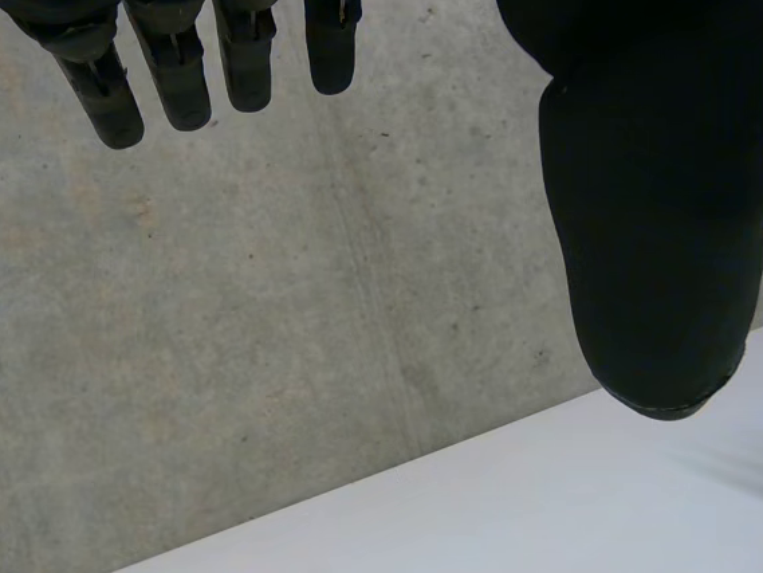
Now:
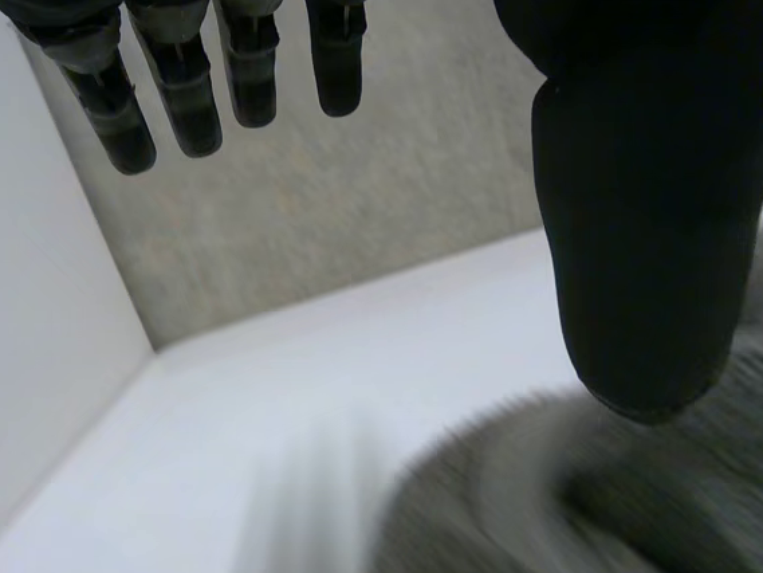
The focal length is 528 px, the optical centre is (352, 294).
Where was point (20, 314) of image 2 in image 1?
out of view
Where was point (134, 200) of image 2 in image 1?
out of view
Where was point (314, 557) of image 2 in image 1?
out of view
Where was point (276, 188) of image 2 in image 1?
[143, 416]
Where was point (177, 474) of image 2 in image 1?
out of view
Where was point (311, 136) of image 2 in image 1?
[186, 357]
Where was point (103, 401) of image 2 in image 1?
out of view
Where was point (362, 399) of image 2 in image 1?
out of view
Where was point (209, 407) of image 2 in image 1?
out of view
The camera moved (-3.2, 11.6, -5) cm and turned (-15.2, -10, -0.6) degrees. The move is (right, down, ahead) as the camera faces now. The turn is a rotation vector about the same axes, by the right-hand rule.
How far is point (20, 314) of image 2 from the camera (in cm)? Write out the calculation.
Same point in image 1: out of view, so can't triangulate
Depth ≈ 51.3 cm
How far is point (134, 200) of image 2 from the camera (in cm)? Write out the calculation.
Same point in image 1: out of view, so can't triangulate
Depth ≈ 73.3 cm
